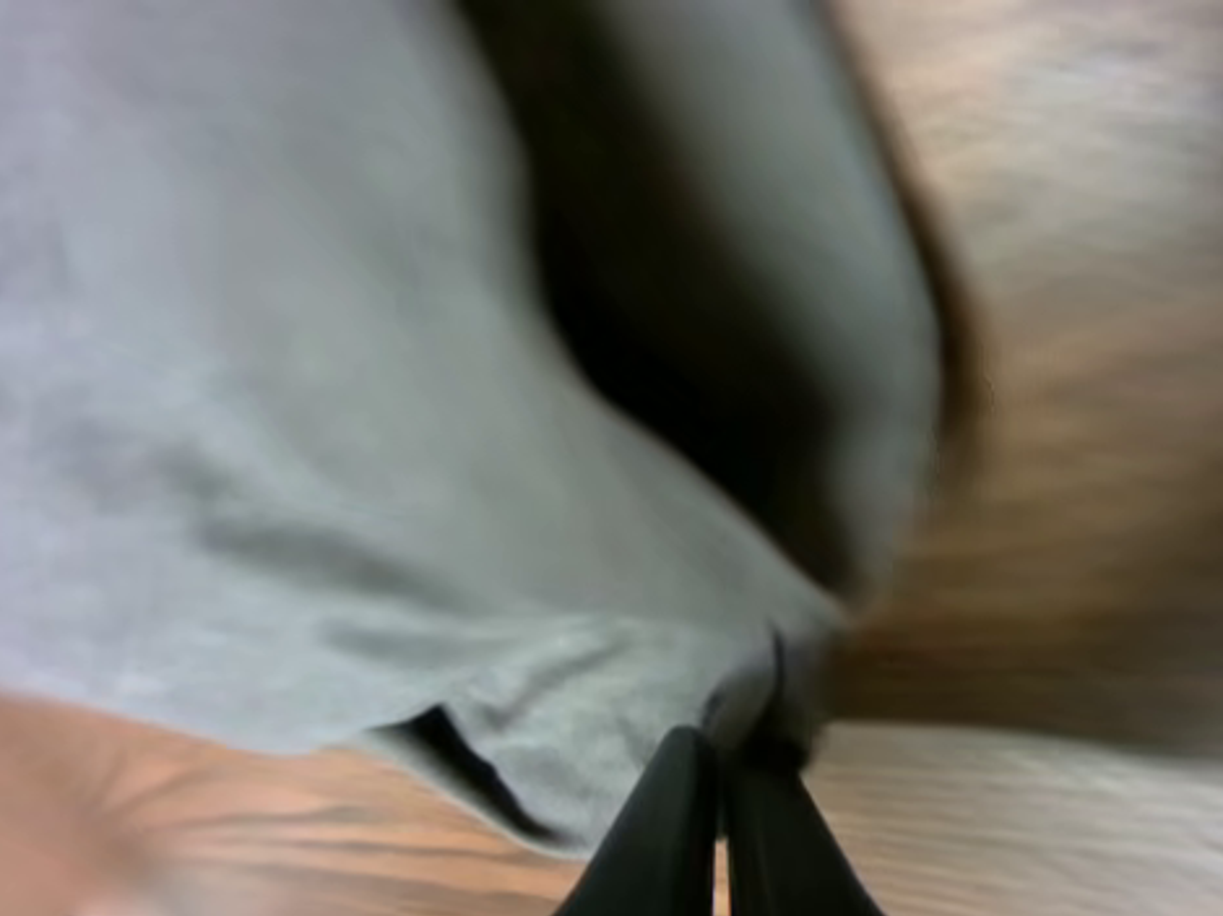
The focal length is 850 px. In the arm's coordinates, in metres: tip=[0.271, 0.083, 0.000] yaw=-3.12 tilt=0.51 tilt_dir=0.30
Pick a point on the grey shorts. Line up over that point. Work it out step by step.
Grey shorts: pixel (235, 391)
Spot straight below the gripper: (759, 708)
Offset right in the picture ~ -0.088 m
Offset up in the picture ~ 0.022 m
Picture right, in the arm's axes = (cos(yaw), sin(yaw)) = (cos(-3.12), sin(-3.12)) = (-1.000, -0.022)
Picture up, in the arm's axes = (-sin(yaw), cos(yaw)) = (0.022, -1.000)
Move = offset right * picture right + offset up * picture up = -0.088 * (-1.000, -0.022) + 0.022 * (0.022, -1.000) = (0.088, -0.020) m
Target = tip + move = (0.271, 0.083) + (0.088, -0.020) = (0.359, 0.063) m
Length of the move = sqrt(0.088**2 + (-0.020)**2) = 0.090 m
Lined up already (within 0.02 m)? 0.090 >= 0.02, so no
